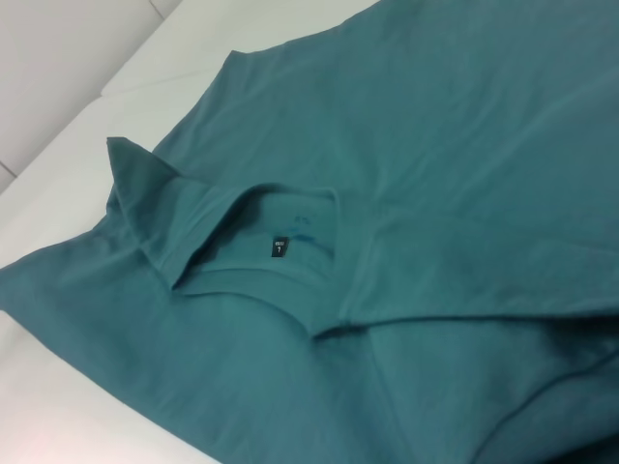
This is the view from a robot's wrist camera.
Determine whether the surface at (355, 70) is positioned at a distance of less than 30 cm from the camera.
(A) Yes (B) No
(B)
